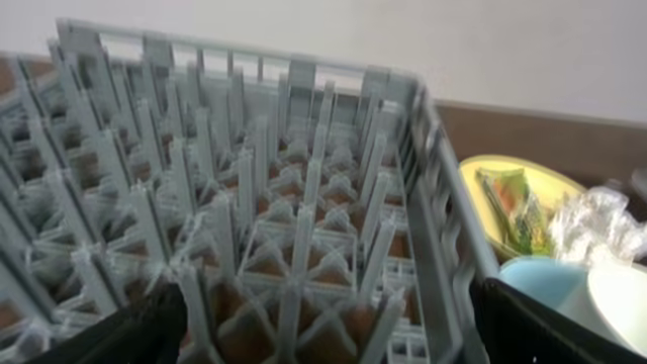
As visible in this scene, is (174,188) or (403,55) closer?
(174,188)

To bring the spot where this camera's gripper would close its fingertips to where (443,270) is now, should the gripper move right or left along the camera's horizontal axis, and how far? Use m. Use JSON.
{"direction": "right", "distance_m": 0.084}

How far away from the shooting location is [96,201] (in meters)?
0.298

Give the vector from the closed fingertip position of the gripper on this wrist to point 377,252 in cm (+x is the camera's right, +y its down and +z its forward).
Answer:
(3.6, 1.4, 12.9)

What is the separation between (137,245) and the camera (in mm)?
272

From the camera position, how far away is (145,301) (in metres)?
0.076

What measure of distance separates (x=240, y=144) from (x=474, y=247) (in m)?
0.296

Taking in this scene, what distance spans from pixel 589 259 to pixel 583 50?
0.435m

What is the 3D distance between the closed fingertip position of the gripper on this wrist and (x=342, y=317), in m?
0.166

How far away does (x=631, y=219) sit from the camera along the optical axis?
12.92 inches

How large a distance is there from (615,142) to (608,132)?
3.7 cm

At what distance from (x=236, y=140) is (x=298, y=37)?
0.241m

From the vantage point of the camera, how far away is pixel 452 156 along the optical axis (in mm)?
268

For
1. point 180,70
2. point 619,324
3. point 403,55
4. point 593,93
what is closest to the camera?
point 619,324

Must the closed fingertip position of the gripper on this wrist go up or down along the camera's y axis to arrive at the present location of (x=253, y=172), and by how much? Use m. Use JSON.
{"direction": "up", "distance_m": 0.042}

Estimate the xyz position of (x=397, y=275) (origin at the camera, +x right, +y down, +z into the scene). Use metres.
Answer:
(0.059, 0.076, 0.270)

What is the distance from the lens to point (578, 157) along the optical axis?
0.510 metres

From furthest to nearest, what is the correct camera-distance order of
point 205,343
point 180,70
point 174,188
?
1. point 180,70
2. point 174,188
3. point 205,343

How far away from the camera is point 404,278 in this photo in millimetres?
269

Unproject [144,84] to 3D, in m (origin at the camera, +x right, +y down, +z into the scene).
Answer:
(-0.237, -0.128, 0.424)

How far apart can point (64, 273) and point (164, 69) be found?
274 millimetres

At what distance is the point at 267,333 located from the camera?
0.232 metres

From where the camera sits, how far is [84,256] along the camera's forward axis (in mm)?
166

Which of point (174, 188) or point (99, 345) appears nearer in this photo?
point (99, 345)

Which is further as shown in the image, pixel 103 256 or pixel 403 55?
pixel 403 55

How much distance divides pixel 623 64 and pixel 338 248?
0.647 meters

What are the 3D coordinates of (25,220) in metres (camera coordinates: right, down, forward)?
(-0.230, 0.029, 0.249)
